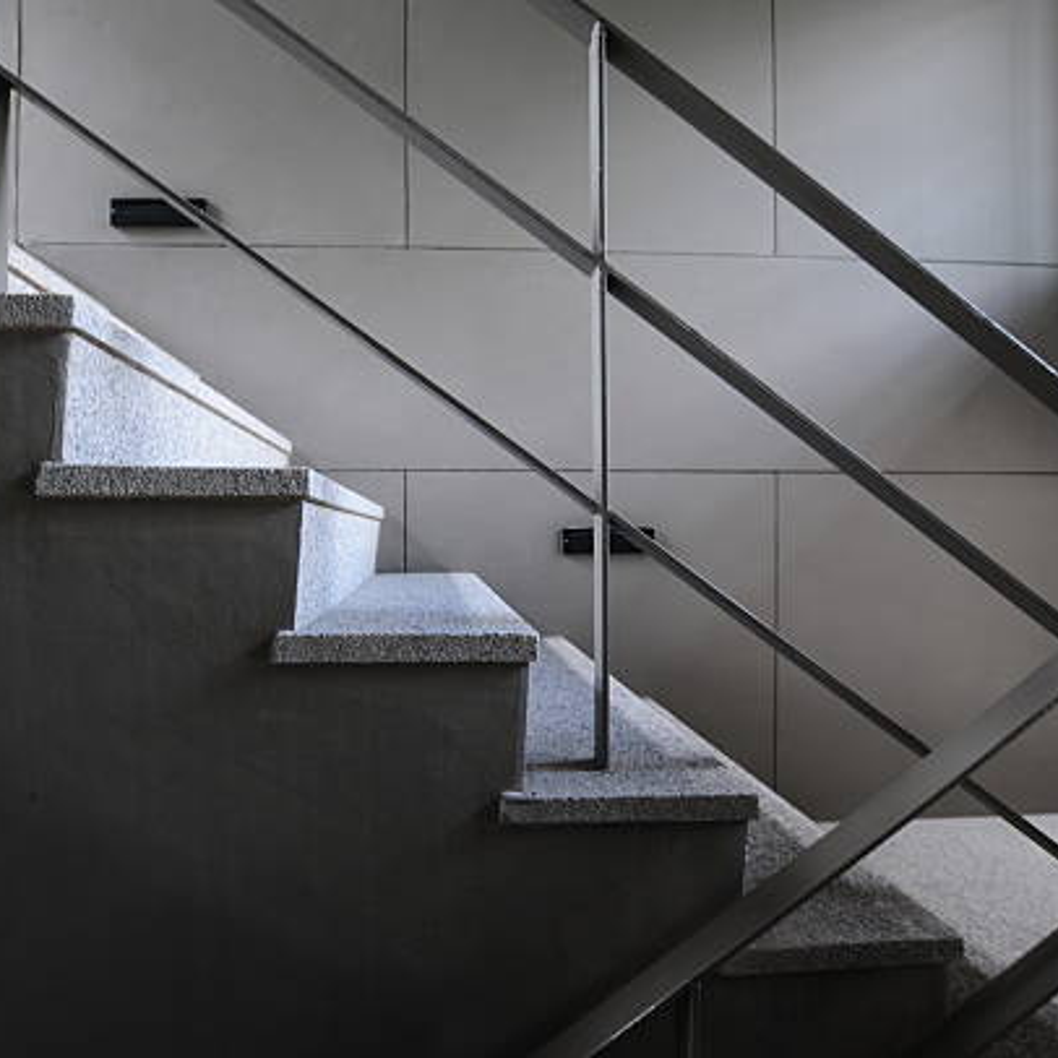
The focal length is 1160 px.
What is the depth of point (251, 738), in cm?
118.9
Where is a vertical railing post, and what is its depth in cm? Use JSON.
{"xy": [600, 402], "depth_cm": 131.3}
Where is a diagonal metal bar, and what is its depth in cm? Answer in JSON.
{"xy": [871, 478], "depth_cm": 126.1}
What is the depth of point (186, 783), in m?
1.190
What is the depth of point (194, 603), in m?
1.176
